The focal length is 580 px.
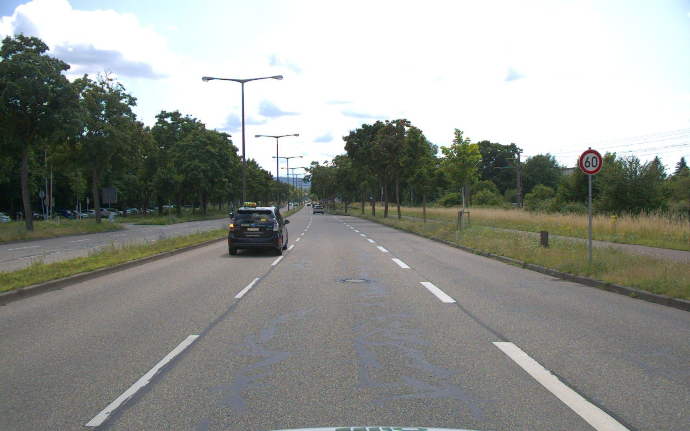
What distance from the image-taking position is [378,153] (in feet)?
176

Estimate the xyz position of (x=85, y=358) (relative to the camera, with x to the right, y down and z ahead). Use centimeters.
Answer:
(-275, 145, 601)

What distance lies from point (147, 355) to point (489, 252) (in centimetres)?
1595

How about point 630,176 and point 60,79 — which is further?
point 630,176

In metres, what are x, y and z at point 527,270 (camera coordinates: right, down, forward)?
(4.75, 1.51, 15.57)

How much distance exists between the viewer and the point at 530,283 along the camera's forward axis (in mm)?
12948

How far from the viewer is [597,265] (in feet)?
45.1

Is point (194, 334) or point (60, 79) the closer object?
point (194, 334)

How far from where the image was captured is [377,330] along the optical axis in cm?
754

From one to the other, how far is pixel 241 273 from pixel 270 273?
0.71 metres

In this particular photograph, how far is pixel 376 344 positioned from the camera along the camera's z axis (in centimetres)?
690

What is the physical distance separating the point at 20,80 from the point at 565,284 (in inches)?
1288

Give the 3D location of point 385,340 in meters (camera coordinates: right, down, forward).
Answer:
(0.41, 1.47, 6.96)

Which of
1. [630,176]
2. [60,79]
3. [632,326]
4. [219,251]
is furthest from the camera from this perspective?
[630,176]

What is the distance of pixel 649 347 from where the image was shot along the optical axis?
22.7ft

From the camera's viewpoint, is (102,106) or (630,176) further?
(102,106)

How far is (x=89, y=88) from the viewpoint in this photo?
46585 millimetres

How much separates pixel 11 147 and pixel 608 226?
114ft

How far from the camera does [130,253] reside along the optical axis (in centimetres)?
1666

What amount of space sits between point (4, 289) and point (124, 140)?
39657 millimetres

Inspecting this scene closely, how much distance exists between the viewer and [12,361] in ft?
19.4

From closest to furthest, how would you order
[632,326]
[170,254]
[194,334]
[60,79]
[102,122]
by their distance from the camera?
[194,334] → [632,326] → [170,254] → [60,79] → [102,122]

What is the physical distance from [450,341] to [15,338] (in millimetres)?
5185
